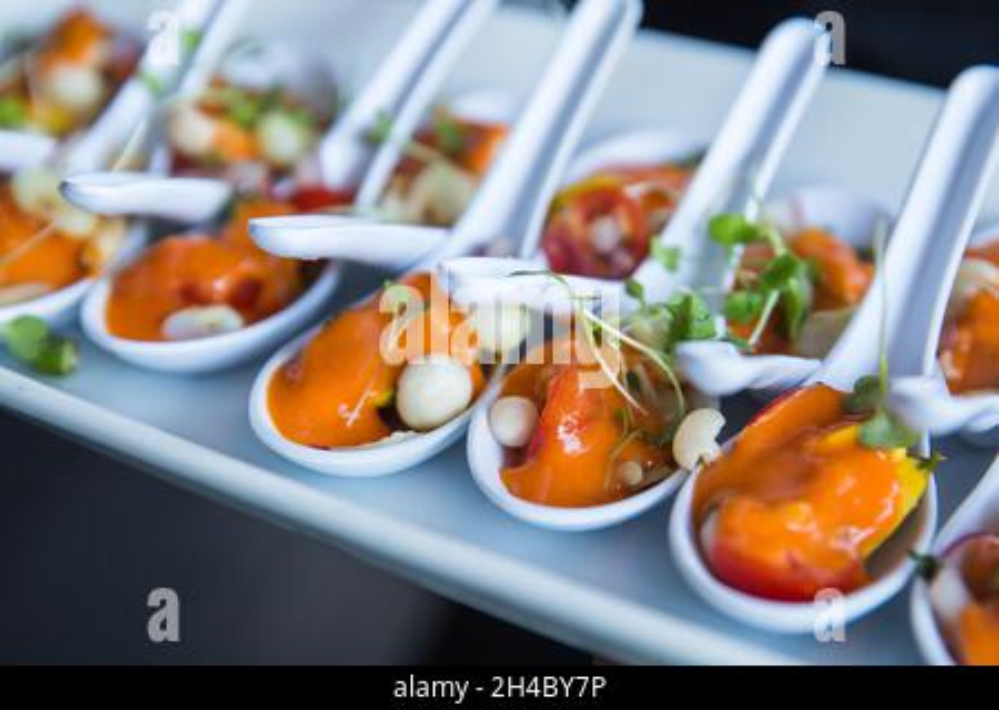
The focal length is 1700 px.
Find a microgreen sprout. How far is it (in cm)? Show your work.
Pixel: (769, 282)
Edge pixels: (733, 214), (793, 338)
Apparent size = √((793 - 733)² + (338 - 214)²) = 138 px
True size ≈ 2.7 cm
Depth = focal length · true size / apparent size = 1700 · 2.7 / 138 = 33.3 cm
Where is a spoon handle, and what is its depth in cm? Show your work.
Pixel: (742, 154)
Edge pixels: (664, 296), (813, 23)
Apparent size = √((813 - 664)² + (296 - 23)²) = 311 px
True size ≈ 6.8 cm
Depth = focal length · true size / apparent size = 1700 · 6.8 / 311 = 37.2 cm
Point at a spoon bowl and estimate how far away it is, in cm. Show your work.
Pixel: (802, 611)
Edge pixels: (682, 575), (911, 571)
Apparent size = √((911 - 682)² + (575 - 571)²) = 229 px
True size ≈ 3.9 cm
Depth = focal length · true size / apparent size = 1700 · 3.9 / 229 = 29.0 cm
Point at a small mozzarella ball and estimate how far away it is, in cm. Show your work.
Pixel: (200, 322)
Edge pixels: (163, 327), (240, 318)
Apparent size = √((240 - 163)² + (327 - 318)²) = 78 px
True size ≈ 1.6 cm
Depth = focal length · true size / apparent size = 1700 · 1.6 / 78 = 34.9 cm
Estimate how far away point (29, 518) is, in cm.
36.7
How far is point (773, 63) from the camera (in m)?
0.375
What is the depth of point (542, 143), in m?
0.381
